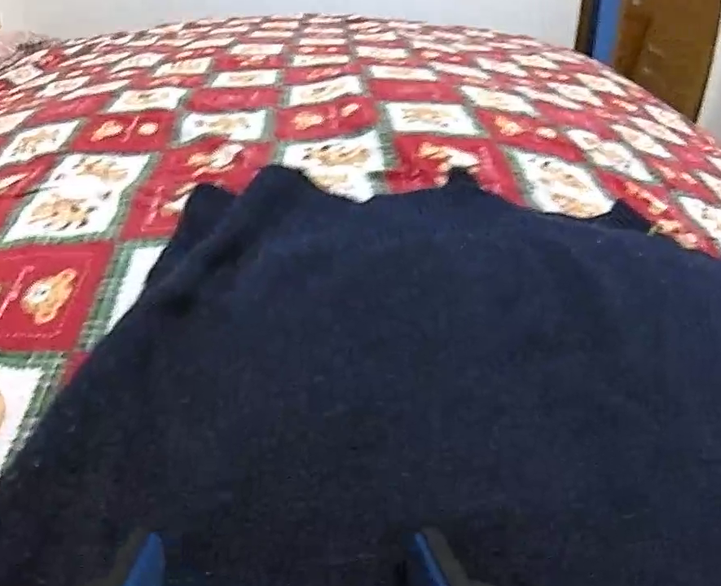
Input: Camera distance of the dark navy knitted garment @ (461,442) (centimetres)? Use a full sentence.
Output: Measured from the camera, the dark navy knitted garment @ (461,442) is 13.7 centimetres away.
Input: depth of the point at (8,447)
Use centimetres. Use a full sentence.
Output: The point at (8,447) appears at a camera distance of 14.9 centimetres.
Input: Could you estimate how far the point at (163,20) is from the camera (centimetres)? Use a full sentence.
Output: The point at (163,20) appears at a camera distance of 164.6 centimetres.
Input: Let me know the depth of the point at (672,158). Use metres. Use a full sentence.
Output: Seen from the camera, the point at (672,158) lies at a depth of 0.513 metres.
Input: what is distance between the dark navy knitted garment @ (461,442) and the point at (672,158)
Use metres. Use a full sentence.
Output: The dark navy knitted garment @ (461,442) and the point at (672,158) sit about 0.563 metres from each other.
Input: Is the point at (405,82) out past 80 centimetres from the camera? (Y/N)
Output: N
